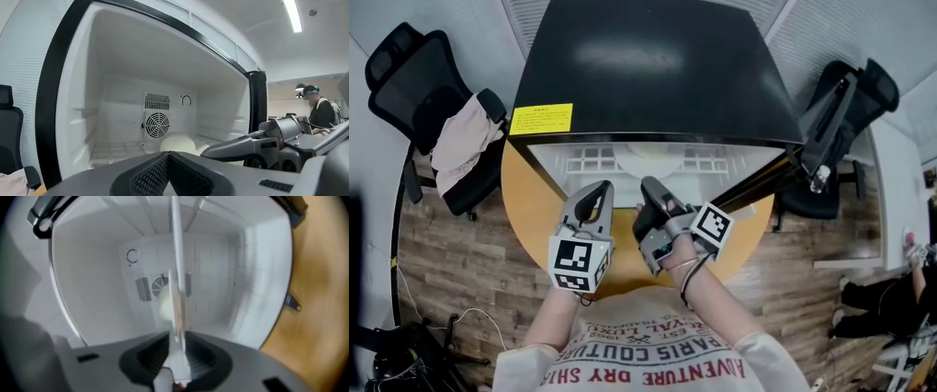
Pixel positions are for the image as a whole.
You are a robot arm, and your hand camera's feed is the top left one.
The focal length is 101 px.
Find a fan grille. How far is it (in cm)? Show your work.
Location: (155, 125)
Endpoints: (148, 134), (166, 116)
Apparent size = √((166 - 148)² + (134 - 116)²) = 25 px
Physical size ≈ 8.1 cm
Distance from the camera = focal length × physical size / apparent size = 101 × 8.1 / 25 = 32.7 cm
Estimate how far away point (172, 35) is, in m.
0.12
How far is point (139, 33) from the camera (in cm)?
11.1
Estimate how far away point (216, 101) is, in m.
0.33
